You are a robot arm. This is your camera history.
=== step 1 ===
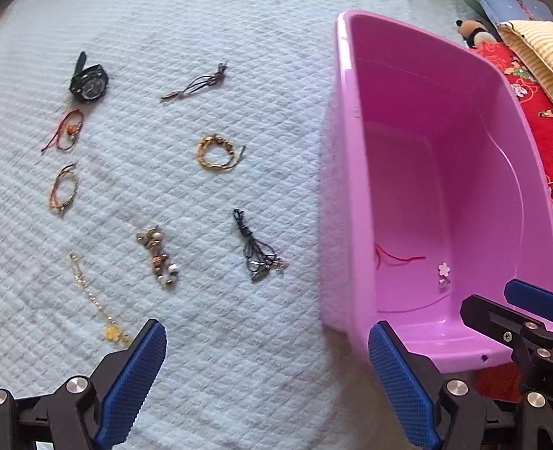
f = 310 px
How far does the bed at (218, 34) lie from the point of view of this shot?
In this image, the depth of the bed at (218, 34) is roughly 47.4 centimetres.
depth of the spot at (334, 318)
Looking through the camera, the spot at (334, 318) is about 28.7 centimetres away.
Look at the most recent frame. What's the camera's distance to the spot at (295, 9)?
The spot at (295, 9) appears at a camera distance of 52.5 centimetres.
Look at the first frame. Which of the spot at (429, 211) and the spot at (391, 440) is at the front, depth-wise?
Of the spot at (429, 211) and the spot at (391, 440), the one in front from the camera's view is the spot at (391, 440).
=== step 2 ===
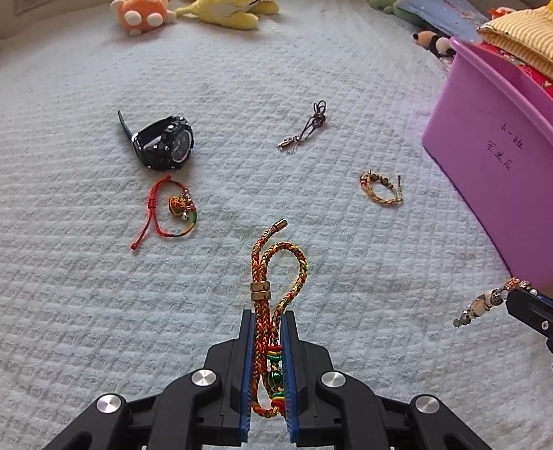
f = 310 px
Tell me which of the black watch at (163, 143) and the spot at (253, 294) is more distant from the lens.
Between the black watch at (163, 143) and the spot at (253, 294), the object deeper in the scene is the black watch at (163, 143).
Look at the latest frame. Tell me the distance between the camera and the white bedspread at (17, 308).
The distance from the camera to the white bedspread at (17, 308) is 21.2 centimetres.
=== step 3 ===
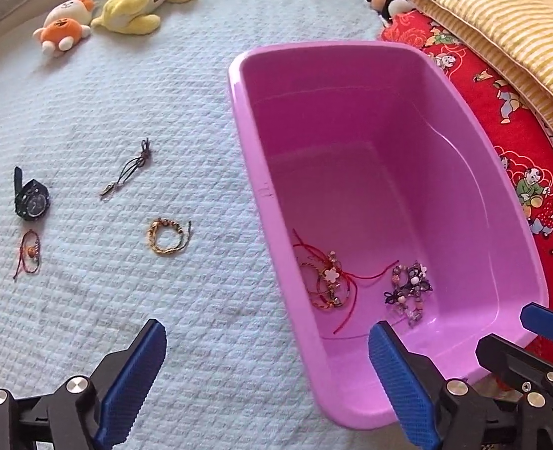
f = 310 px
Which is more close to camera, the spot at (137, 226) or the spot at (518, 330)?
Between the spot at (137, 226) and the spot at (518, 330), the one closer to the camera is the spot at (518, 330).
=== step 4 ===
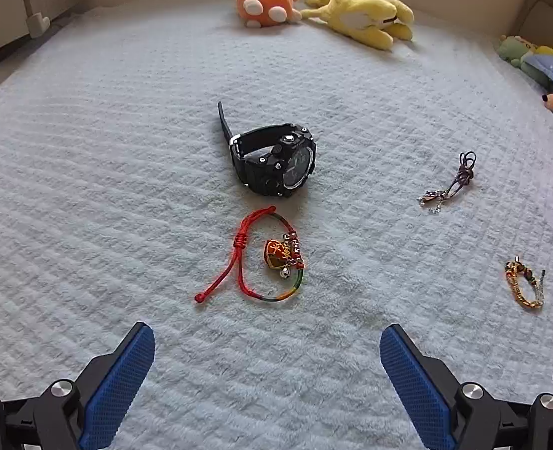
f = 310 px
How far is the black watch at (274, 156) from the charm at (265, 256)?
A string stretched from the black watch at (274, 156) to the charm at (265, 256) would measure 7.6 centimetres.
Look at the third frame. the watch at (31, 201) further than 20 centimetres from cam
Yes.
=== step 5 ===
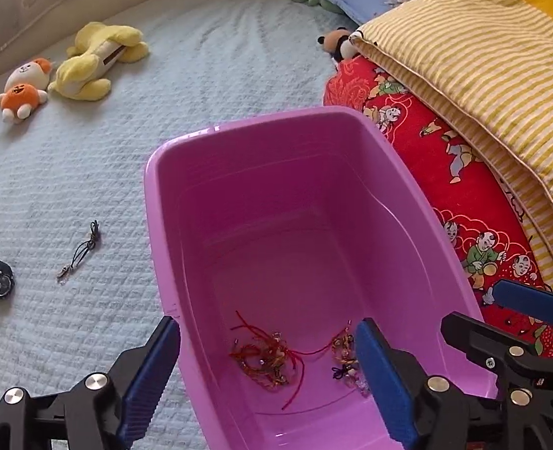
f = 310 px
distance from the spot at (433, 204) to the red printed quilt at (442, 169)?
From the spot at (433, 204) to the red printed quilt at (442, 169) it is 4.2 centimetres.
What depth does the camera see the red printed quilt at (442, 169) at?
The depth of the red printed quilt at (442, 169) is 30.8 centimetres.
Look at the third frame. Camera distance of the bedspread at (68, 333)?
The z-distance from the camera to the bedspread at (68, 333) is 34.3 centimetres.
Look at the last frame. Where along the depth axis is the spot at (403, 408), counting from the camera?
The spot at (403, 408) sits 7.5 centimetres from the camera.
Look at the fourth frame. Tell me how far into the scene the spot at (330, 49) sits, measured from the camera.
Seen from the camera, the spot at (330, 49) lies at a depth of 46.8 centimetres.
